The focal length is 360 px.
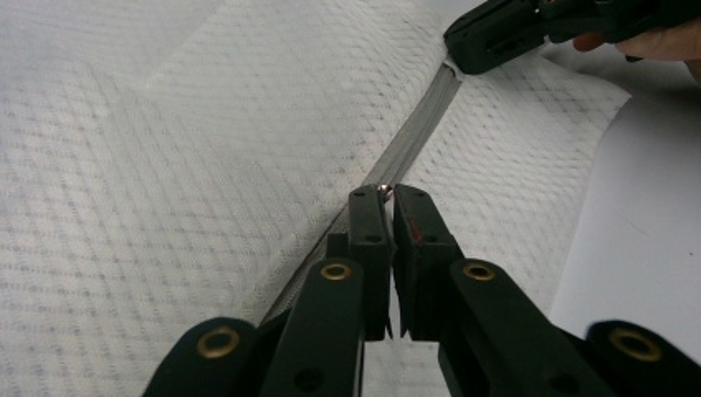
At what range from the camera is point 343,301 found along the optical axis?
0.207ft

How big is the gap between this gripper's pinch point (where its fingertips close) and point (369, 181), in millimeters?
46

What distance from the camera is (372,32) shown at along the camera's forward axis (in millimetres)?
187

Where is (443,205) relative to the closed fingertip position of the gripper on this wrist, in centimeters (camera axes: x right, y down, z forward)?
(3.1, -0.4, 4.4)

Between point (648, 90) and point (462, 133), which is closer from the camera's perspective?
point (462, 133)

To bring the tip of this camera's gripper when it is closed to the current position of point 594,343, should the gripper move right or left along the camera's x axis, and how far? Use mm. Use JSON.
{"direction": "right", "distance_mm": 28}

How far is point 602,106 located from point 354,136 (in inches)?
4.86

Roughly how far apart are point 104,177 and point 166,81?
0.054m

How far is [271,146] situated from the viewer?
0.521ft

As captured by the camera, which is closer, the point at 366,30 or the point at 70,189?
the point at 70,189

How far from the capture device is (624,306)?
0.489ft

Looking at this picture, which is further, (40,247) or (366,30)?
(366,30)

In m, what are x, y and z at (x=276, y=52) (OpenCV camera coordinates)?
(-0.036, -0.072, 0.176)

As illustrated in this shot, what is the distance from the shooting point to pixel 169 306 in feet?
0.424

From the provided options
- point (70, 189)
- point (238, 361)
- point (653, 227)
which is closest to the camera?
point (238, 361)

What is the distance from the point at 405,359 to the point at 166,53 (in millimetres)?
177

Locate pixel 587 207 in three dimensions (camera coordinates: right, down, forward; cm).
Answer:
(11.1, 0.4, 16.6)

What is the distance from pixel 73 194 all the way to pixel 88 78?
0.189 ft

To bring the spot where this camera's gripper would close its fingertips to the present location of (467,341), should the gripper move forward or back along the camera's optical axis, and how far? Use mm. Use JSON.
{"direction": "back", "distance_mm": 49}

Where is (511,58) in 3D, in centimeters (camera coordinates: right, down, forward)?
(7.7, -6.7, 17.2)

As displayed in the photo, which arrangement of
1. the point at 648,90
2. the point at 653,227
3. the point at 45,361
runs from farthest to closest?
the point at 648,90, the point at 653,227, the point at 45,361

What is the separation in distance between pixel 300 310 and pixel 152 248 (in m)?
0.100

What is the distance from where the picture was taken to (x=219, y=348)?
0.056 m

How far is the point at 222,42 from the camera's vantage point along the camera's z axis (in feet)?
0.583

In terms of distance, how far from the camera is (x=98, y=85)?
0.160 m

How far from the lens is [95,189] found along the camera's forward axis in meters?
0.142

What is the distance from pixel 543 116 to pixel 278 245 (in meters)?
0.147
